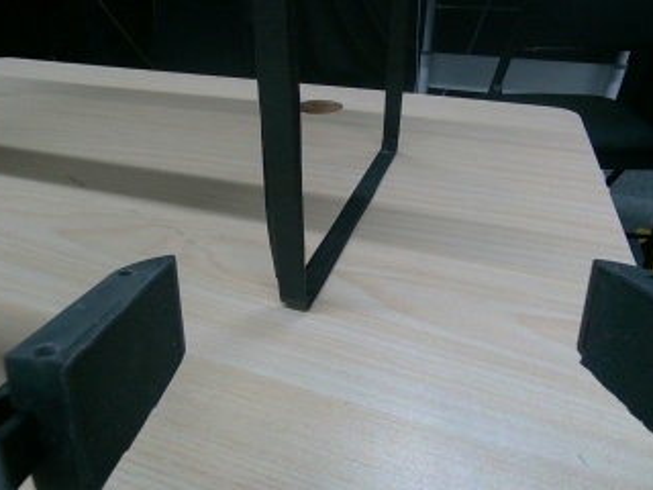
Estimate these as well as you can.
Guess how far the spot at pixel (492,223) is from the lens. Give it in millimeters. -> approximately 105 mm
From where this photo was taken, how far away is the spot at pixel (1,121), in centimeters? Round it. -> approximately 18 cm
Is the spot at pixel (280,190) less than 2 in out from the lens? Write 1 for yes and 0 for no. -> 0
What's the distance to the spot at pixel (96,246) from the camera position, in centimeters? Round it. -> approximately 10 cm
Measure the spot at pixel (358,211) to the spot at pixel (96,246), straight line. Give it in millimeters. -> approximately 60 mm
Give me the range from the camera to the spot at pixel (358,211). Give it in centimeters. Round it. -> approximately 11 cm
